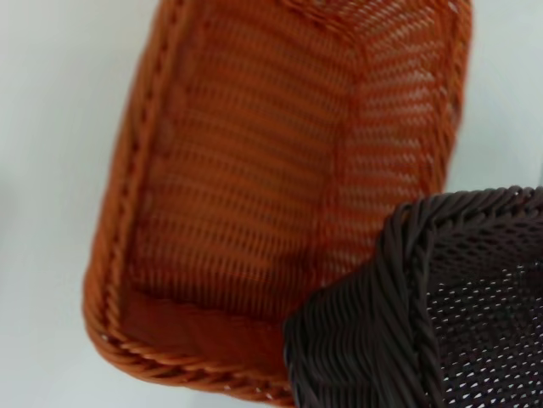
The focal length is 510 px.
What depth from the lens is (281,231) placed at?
358mm

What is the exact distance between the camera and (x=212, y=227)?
1.090 ft

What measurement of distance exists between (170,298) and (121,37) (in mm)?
164

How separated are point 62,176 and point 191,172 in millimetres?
75

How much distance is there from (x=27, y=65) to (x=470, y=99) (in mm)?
370

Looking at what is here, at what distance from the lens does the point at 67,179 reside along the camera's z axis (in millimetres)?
304

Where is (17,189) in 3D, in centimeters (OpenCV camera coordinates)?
(-14.6, -0.9, 29.1)

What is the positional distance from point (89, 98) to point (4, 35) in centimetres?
5.5

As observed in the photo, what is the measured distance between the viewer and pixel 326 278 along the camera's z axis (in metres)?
0.36

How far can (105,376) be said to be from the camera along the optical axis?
0.31 metres

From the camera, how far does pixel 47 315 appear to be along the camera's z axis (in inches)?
11.71

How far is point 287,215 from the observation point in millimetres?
361

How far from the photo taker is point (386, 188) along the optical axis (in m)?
0.35

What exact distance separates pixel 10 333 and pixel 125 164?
0.428 ft

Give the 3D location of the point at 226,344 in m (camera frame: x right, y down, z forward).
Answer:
(-0.027, 0.076, 0.279)

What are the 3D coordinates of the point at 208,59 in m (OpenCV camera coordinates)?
(-0.044, -0.093, 0.332)

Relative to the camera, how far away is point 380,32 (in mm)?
372

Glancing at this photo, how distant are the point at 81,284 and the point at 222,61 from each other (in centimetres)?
16.5
